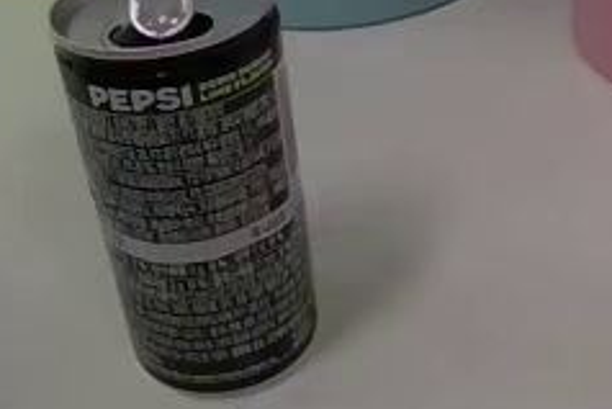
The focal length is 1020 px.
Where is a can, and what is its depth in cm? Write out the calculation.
Location: (186, 147)
Endpoints: (94, 196), (294, 147)
Size in the image = √((294 − 94)² + (196 − 147)²) = 206 px
Actual size ≈ 4.9 cm
Depth = focal length × actual size ÷ size in the image = 1020 × 4.9 ÷ 206 = 24.3 cm
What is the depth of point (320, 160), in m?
0.355
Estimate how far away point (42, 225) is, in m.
0.340
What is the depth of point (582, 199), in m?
0.319
